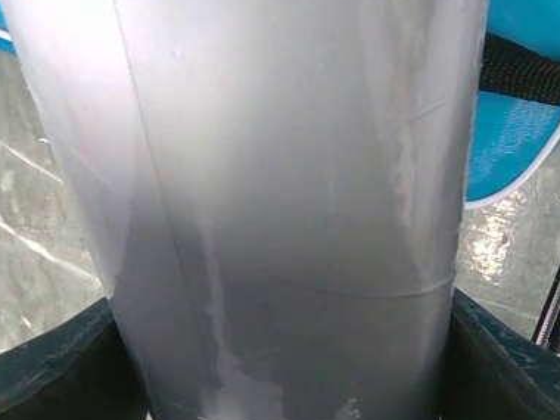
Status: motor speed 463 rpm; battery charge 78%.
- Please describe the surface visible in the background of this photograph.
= The background shows a grey, glossy surface with pale, marble-like veins.
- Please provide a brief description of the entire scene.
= A large, silver-grey cylindrical object with a smooth, slightly creased surface fills the centre of the view, with dark gripper fingers on either side of its lower part. Behind it, a bright blue item with pale edging and a black woven strap is partly visible at the upper right. The background is a grey, veined surface that reflects some light.
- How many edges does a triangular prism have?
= A triangular prism has nine edges.
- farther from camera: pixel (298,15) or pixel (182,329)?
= pixel (182,329)
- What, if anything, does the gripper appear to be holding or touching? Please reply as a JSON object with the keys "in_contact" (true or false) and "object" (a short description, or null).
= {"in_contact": true, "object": "large silver-grey cylindrical object with a smooth, taped-looking surface"}
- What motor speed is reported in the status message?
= 463 rpm
